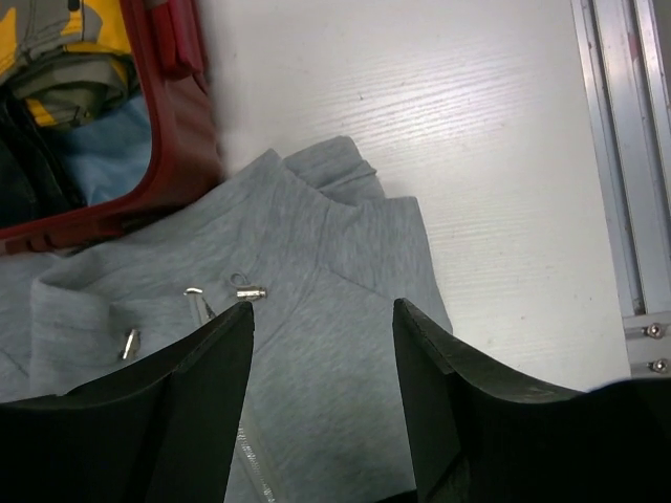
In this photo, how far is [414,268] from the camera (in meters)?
0.310

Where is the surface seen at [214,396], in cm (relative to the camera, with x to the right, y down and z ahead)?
(-3.0, 3.5, 10.1)

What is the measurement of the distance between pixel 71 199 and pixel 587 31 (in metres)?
0.457

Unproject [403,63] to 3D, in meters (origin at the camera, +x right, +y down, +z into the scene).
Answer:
(0.055, -0.161, 0.348)

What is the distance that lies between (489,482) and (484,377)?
0.064ft

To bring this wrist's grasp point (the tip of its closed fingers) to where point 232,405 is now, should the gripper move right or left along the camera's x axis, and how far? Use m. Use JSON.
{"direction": "left", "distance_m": 0.025}

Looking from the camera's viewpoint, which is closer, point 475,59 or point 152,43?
point 152,43

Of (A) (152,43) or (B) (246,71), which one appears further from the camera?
(B) (246,71)

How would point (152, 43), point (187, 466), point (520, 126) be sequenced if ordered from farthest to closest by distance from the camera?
point (520, 126)
point (152, 43)
point (187, 466)

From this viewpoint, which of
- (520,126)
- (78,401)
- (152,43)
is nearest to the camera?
(78,401)

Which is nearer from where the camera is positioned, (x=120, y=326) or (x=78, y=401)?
(x=78, y=401)

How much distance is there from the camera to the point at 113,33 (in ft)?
0.940

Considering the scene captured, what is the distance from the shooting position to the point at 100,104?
1.056ft

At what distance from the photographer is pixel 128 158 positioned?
0.385m

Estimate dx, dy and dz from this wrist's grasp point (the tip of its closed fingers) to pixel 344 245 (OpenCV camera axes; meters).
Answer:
(0.010, -0.026, 0.166)

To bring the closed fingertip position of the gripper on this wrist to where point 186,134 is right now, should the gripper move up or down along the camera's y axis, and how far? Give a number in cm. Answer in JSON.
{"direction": "up", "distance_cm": 10.5}

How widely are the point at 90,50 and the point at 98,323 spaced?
0.217 metres

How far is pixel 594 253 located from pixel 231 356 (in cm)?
31.7

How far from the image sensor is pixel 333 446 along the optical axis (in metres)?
0.319

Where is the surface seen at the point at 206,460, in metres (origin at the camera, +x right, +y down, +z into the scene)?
(-0.030, 0.048, 0.095)

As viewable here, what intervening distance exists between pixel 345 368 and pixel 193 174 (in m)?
0.187

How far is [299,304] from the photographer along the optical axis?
336mm

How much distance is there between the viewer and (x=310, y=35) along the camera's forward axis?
1.183 feet

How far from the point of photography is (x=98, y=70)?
0.298m

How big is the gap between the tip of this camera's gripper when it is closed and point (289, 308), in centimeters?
19.2

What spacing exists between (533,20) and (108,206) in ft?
1.145

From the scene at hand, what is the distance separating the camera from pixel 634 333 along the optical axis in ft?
1.108
